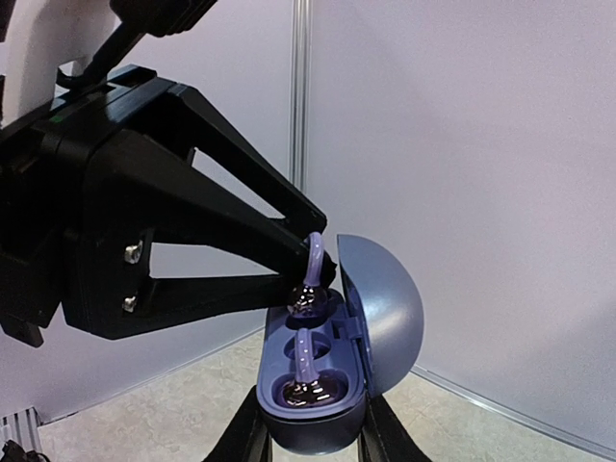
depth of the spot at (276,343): 8.7 centimeters.
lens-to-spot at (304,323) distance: 9.3 centimeters.
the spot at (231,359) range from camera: 67.2 centimeters.
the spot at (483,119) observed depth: 47.0 centimeters.
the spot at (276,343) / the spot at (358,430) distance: 3.3 centimeters.
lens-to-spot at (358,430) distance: 7.1 centimeters.
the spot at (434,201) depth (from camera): 57.1 centimeters.
